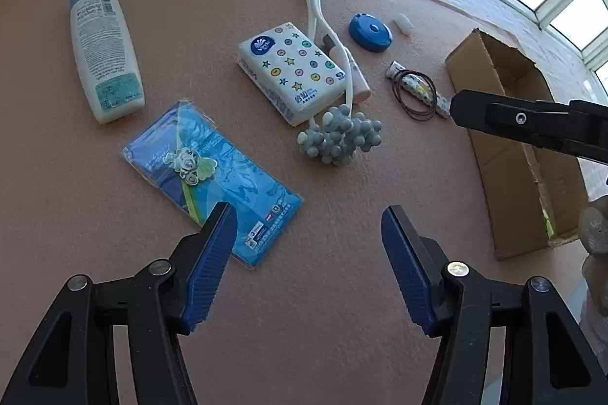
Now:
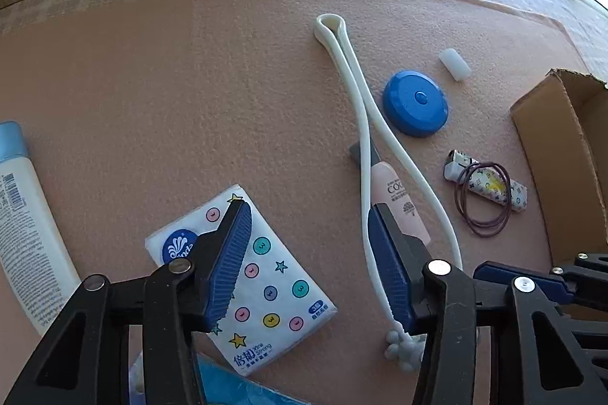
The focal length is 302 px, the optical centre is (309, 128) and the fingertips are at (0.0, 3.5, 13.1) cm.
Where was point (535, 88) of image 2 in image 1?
[462, 43]
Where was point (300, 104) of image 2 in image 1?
[296, 14]
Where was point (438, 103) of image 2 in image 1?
[385, 34]
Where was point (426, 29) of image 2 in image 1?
[387, 3]
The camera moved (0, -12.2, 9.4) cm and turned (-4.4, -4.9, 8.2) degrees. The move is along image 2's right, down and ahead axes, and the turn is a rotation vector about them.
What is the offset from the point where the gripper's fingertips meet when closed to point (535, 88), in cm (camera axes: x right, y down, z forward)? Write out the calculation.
In image 1: (462, 43)
Lens distortion: too large to triangulate
Depth by eye: about 20.5 cm
Right of the camera: about 19.6 cm
Down from the camera: about -3.5 cm
Offset = (right, down, depth) - fingertips = (19.6, -3.5, 20.5) - (0.0, 3.5, 13.1) = (19.6, -7.0, 7.4) cm
Between the fingers? no
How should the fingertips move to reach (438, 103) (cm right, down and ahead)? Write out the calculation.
In image 1: (385, 34)
Lens distortion: too large to triangulate
Depth by eye: about 20.2 cm
Right of the camera: about 9.3 cm
Down from the camera: about -1.8 cm
Offset = (right, down, depth) - fingertips = (9.3, -1.8, 20.2) - (0.0, 3.5, 13.1) = (9.3, -5.3, 7.1) cm
Between the fingers? no
